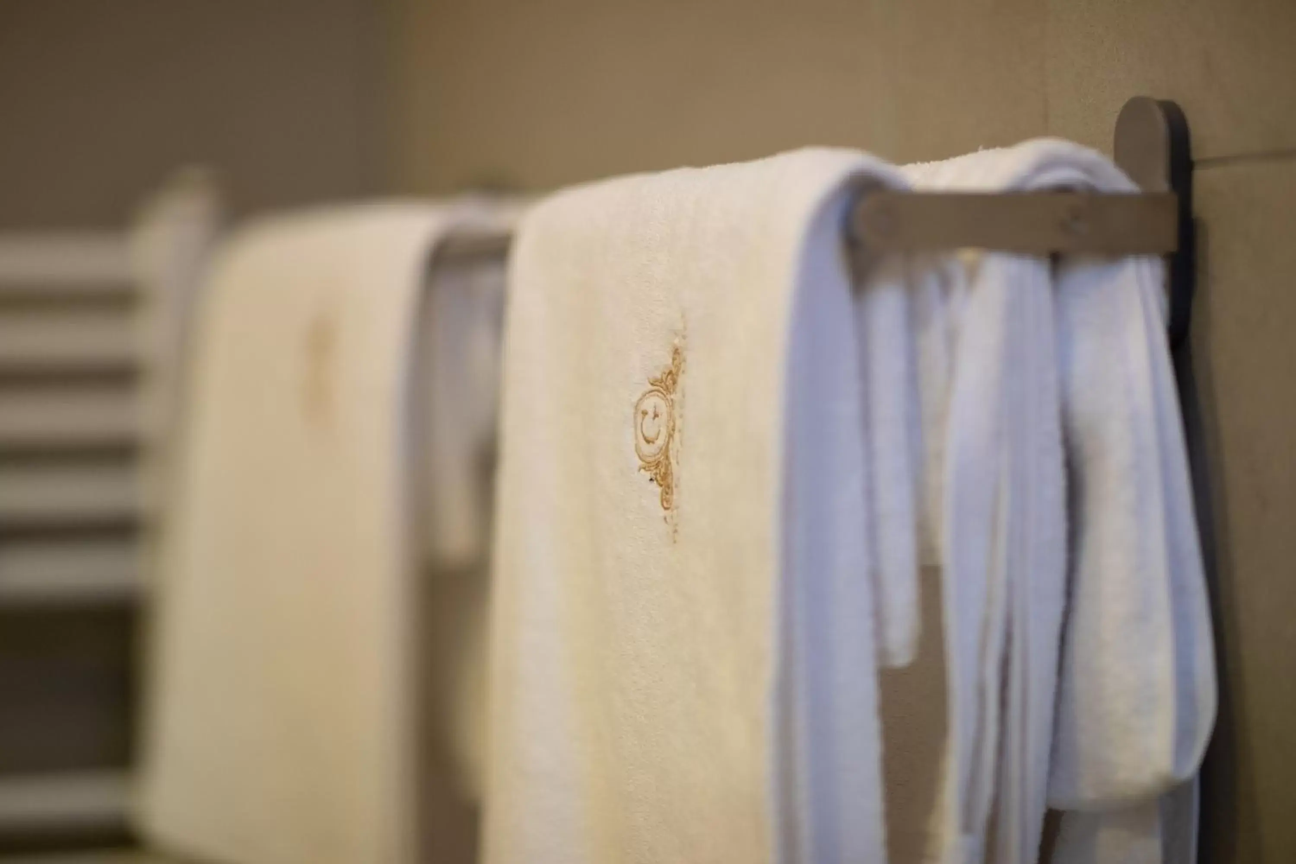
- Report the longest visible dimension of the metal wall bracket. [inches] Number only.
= 4.6
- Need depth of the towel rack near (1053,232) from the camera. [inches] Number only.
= 33.2
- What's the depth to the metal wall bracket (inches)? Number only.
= 34.1
